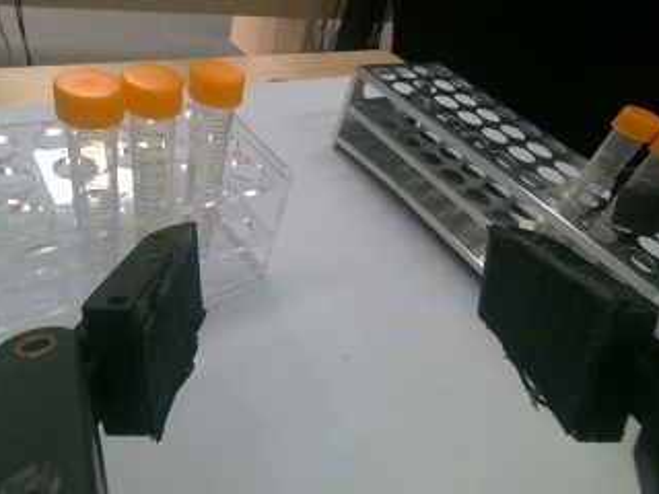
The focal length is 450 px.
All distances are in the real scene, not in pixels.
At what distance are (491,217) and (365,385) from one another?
0.446 feet

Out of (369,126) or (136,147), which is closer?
(136,147)

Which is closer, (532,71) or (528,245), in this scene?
(528,245)

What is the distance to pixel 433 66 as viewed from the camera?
0.390 meters

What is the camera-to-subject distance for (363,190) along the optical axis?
0.357 m

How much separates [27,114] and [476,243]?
1.088 feet

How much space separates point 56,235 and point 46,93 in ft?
0.942

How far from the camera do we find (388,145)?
1.110ft

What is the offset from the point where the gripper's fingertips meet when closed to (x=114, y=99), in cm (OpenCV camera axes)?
(-7.0, -4.9, 2.6)

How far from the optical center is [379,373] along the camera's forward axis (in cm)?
23.9

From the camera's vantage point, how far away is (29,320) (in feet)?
0.615

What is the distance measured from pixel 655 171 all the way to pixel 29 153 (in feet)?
0.986

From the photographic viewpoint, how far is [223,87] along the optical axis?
16.4 cm

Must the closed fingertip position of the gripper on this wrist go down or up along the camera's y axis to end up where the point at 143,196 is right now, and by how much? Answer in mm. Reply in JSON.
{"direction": "up", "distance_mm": 23}

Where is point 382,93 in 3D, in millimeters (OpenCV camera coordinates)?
(42, -124, 364)

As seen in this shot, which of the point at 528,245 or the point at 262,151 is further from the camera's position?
the point at 262,151

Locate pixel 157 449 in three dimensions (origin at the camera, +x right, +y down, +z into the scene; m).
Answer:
(-0.071, 0.084, 0.179)

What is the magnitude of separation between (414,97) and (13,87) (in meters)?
0.334

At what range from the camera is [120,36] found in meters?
1.933

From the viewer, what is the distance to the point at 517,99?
117.7 cm

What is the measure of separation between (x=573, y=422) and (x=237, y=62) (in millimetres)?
523

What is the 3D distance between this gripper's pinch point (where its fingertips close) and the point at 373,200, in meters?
0.244

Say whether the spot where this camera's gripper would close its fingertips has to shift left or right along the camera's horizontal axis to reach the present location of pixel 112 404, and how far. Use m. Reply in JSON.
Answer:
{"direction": "left", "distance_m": 0.035}

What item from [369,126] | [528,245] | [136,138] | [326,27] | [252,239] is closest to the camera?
[528,245]

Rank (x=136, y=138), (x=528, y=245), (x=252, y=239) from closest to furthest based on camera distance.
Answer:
1. (x=528, y=245)
2. (x=136, y=138)
3. (x=252, y=239)

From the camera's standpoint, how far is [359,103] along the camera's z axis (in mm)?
364

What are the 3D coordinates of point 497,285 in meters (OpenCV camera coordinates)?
(0.035, 0.008, 0.098)
